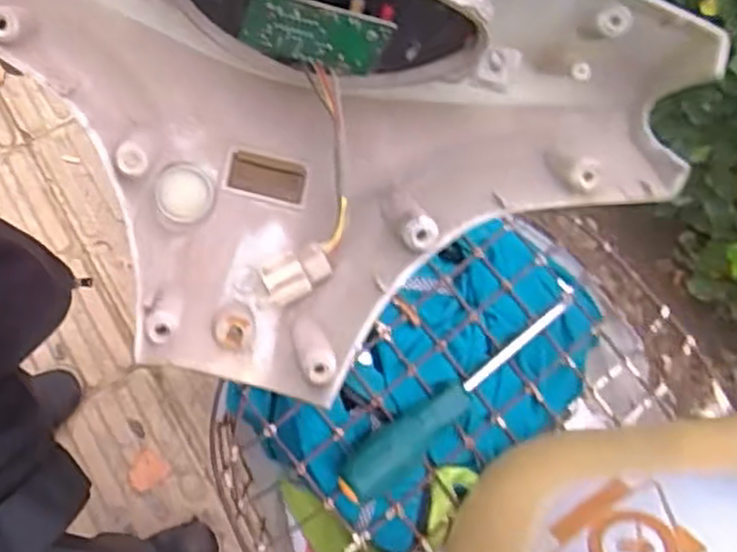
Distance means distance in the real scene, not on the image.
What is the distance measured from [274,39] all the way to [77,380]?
1.133 metres

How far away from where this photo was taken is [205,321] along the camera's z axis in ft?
1.115

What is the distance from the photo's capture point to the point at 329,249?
0.344 meters

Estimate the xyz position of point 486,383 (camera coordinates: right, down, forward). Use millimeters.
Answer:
(72, 68, 518)

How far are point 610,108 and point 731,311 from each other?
1235 mm

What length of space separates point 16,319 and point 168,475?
90.2cm

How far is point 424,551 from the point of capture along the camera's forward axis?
0.509 m

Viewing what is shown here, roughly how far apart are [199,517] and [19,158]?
0.772 metres

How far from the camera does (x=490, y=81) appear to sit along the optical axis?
12.70 inches

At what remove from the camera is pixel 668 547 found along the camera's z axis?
406 millimetres

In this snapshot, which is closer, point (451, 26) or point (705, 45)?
point (451, 26)

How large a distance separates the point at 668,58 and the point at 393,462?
26.7 centimetres

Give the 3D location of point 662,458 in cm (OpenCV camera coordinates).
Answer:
(15.3, 9.7, 45.7)

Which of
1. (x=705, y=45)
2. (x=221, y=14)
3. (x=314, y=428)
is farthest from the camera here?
(x=314, y=428)

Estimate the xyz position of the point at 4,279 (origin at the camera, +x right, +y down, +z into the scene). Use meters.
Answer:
(-0.244, 0.004, 0.454)

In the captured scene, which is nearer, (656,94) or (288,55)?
(288,55)

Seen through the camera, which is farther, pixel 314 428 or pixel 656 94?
pixel 314 428

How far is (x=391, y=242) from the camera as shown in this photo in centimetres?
34.2

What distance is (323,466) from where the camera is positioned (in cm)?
49.5

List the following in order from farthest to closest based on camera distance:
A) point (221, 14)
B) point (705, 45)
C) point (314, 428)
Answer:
point (314, 428) > point (705, 45) > point (221, 14)

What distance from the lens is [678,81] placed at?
361mm

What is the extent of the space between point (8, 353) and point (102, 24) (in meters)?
0.217

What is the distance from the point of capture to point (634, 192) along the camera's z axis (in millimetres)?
363
